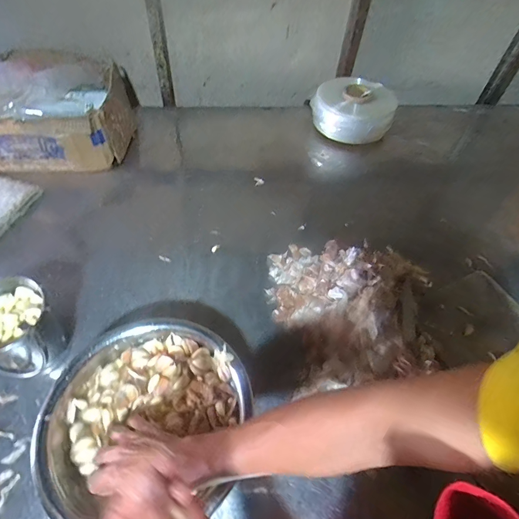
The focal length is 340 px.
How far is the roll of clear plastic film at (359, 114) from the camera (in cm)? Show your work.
Endpoints: (309, 106), (397, 106)
Actual span ≈ 28.5 cm
Span in the image = 397 − 309 = 88 px
Distance from the camera = focal length × actual span ÷ span in the image = 340 × 28.5 ÷ 88 = 110.1 cm
